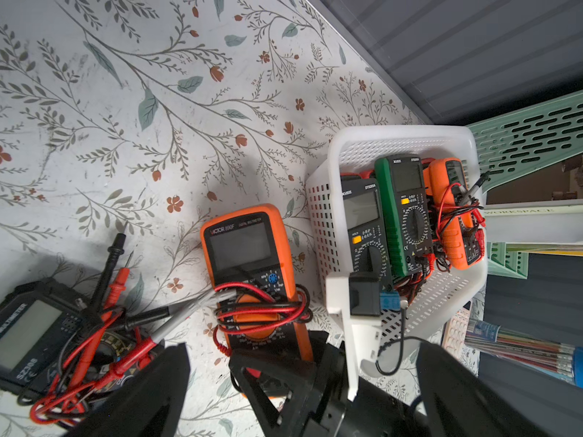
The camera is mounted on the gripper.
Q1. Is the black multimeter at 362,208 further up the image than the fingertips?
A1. yes

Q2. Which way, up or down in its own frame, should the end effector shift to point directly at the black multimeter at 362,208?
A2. down

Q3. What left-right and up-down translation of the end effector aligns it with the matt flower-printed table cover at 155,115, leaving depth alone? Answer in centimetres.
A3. left: 14.6 cm; up: 6.3 cm

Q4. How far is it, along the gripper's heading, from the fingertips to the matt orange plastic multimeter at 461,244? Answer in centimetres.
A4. approx. 26.7 cm

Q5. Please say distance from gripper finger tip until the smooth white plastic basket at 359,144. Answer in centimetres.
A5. approx. 23.3 cm

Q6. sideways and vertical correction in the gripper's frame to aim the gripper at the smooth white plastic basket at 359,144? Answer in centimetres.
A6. right: 6.8 cm; up: 3.2 cm

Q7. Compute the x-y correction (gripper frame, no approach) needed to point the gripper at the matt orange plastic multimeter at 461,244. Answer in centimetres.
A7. right: 25.7 cm; down: 12.3 cm

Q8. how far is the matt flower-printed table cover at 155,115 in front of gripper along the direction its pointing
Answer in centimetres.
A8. approx. 20.4 cm

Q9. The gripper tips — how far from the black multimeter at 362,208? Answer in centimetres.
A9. approx. 24.7 cm

